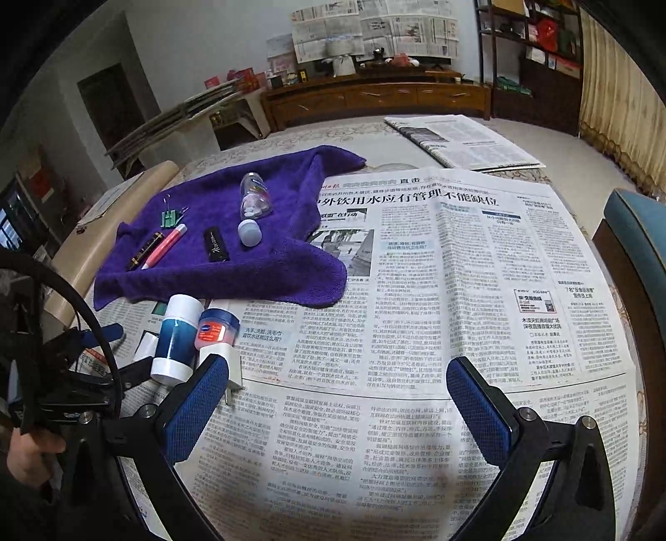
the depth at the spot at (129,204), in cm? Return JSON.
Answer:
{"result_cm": 42.1}
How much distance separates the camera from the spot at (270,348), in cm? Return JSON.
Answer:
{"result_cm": 18.7}
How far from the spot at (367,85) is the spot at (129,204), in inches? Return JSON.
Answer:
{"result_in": 72.1}
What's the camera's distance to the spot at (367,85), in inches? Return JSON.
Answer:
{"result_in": 58.7}
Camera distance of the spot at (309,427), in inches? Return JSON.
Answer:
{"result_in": 5.7}
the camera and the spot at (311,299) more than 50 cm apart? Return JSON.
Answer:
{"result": false}
